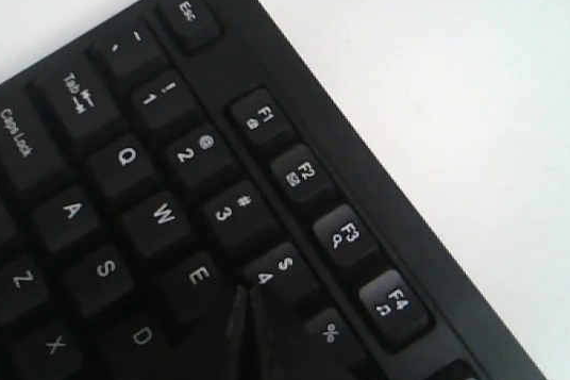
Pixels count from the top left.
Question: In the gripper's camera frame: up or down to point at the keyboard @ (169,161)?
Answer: Up

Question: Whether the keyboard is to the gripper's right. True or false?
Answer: False

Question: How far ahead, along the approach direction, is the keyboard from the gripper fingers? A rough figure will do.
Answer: About 3 cm

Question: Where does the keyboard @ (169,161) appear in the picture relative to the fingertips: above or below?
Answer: Above

